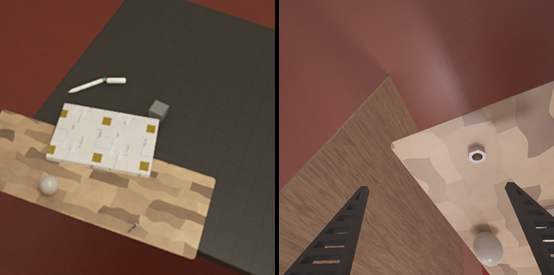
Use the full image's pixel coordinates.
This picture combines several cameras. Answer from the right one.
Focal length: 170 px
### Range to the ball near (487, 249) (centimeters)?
Approximately 23.5 centimeters.

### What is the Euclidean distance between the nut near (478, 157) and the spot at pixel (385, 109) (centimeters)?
Approximately 64.3 centimeters.

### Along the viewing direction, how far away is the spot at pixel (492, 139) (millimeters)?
Approximately 164 millimeters.

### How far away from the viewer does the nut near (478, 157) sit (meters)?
Approximately 0.176 meters.

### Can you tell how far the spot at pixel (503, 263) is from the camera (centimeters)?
Approximately 32.4 centimeters.

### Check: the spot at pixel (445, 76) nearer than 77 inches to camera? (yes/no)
Yes.

